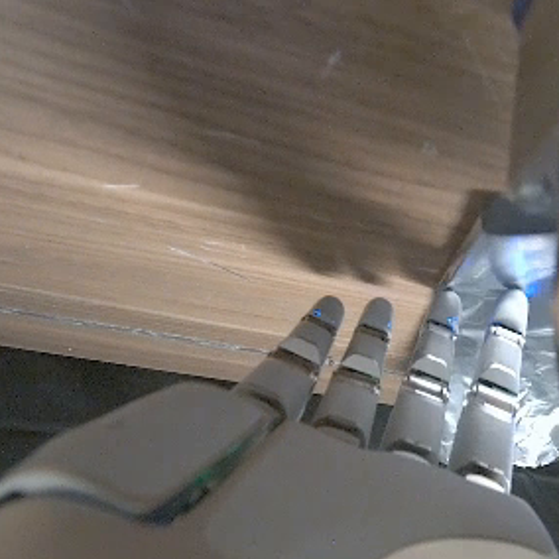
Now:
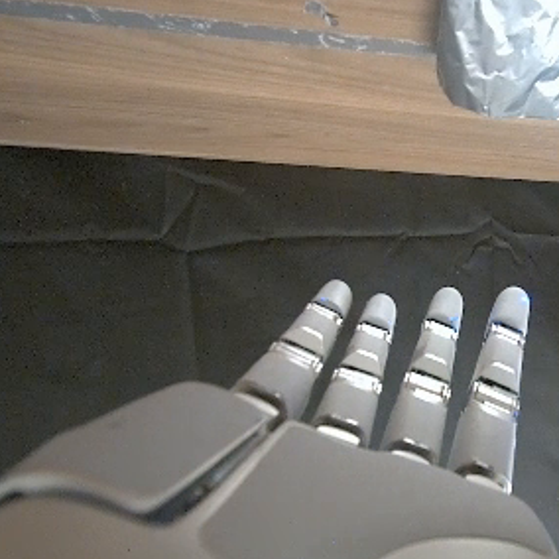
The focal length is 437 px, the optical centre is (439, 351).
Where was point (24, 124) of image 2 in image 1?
[72, 351]
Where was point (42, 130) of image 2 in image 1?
[84, 354]
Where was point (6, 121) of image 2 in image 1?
[58, 348]
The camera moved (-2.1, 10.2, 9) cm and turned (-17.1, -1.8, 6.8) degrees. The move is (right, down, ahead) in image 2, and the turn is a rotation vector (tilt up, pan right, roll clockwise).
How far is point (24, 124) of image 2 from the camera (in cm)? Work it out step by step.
Same point in image 1: (72, 351)
Lens distortion: small, but non-square pixels can throw off triangulation
Estimated depth ≈ 43.8 cm
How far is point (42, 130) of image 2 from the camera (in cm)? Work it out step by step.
Same point in image 1: (84, 354)
Lens distortion: small, but non-square pixels can throw off triangulation
Estimated depth ≈ 45.2 cm
